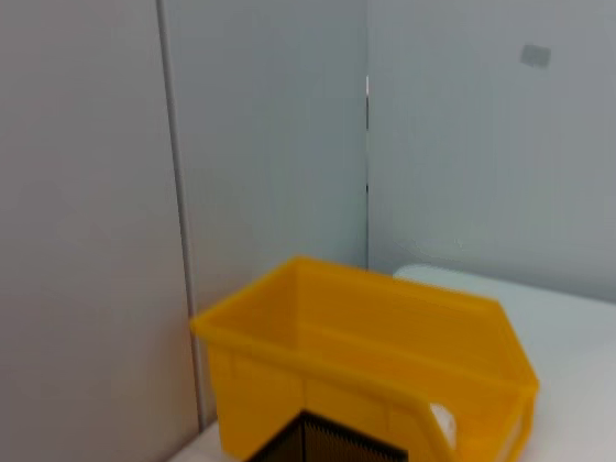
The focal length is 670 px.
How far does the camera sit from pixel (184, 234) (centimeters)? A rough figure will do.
51
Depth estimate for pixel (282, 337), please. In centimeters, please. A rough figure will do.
57
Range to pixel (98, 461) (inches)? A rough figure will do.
19
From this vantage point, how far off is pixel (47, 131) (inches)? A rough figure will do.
16
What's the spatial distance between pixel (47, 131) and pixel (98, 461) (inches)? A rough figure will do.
9
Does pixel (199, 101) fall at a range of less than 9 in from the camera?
No.
